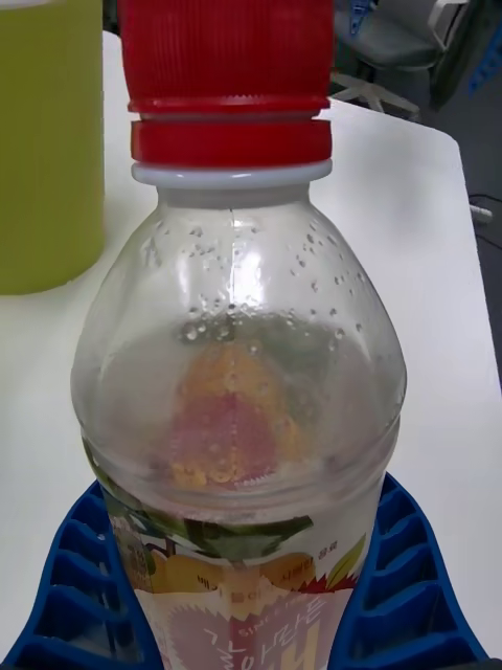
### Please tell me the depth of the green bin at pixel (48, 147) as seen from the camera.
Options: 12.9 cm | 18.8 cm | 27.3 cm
27.3 cm

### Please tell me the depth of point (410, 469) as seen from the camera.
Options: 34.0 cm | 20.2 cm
34.0 cm

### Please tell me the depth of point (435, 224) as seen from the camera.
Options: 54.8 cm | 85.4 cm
54.8 cm

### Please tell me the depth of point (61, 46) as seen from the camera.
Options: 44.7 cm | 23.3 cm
23.3 cm

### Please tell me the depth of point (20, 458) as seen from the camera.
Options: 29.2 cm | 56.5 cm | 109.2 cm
29.2 cm

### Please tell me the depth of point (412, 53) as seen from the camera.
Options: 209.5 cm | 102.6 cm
209.5 cm

